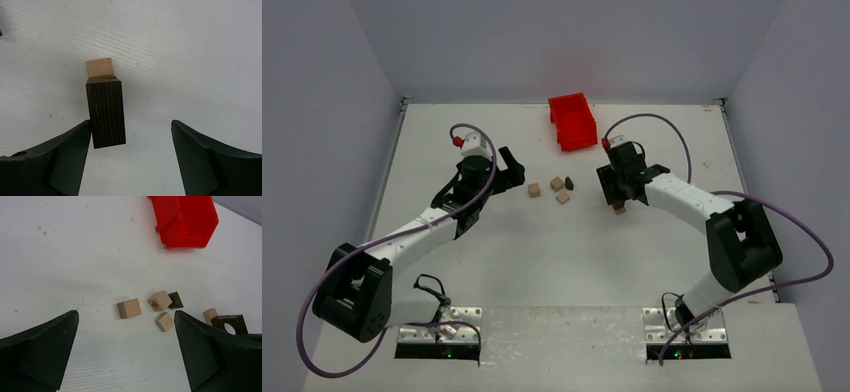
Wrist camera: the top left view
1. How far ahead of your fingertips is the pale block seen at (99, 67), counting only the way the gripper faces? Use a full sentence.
In the pointing direction, the distance still to close between the jaws and the pale block seen at (99, 67) is 6.5 cm.
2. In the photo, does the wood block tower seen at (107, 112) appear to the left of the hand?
yes
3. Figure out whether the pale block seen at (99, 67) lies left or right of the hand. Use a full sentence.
With respect to the fingers, the pale block seen at (99, 67) is located on the left.
